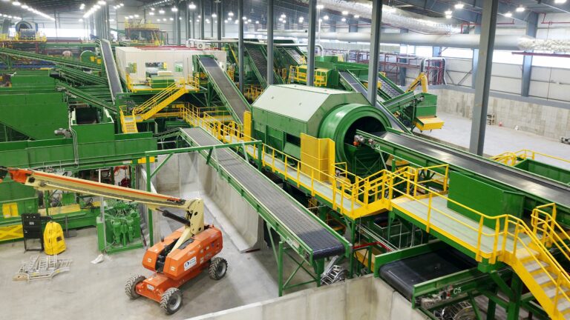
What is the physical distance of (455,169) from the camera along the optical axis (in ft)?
36.5

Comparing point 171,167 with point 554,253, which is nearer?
point 554,253

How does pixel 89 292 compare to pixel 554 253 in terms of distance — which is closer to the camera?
pixel 554 253

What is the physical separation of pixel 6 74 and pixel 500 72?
4070 centimetres

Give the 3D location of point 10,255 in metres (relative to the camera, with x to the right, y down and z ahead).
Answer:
(-8.71, 3.05, 14.29)

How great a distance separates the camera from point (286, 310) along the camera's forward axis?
9.91 metres

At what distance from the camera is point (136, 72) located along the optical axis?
28.7m

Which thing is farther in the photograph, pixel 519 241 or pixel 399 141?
pixel 399 141

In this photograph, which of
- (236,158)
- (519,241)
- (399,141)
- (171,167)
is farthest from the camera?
(171,167)

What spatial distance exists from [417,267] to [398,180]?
4.49 metres

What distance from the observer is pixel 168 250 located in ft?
40.4

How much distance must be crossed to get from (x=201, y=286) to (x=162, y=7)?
66.3 m

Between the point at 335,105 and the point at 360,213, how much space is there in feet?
15.5

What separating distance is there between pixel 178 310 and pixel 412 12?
1077 inches

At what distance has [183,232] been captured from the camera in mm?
12680

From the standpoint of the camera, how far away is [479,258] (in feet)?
27.4

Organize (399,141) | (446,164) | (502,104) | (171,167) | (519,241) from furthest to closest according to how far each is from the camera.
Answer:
(502,104)
(171,167)
(399,141)
(446,164)
(519,241)

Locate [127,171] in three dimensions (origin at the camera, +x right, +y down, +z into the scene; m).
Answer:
(-7.60, 0.55, 21.69)

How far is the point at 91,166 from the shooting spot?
53.9 ft

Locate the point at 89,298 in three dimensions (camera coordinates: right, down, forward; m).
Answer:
(-5.22, 3.71, 12.00)

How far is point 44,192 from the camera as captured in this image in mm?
15914

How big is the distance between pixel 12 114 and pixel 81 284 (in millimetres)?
10183

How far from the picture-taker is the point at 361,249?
1174 centimetres
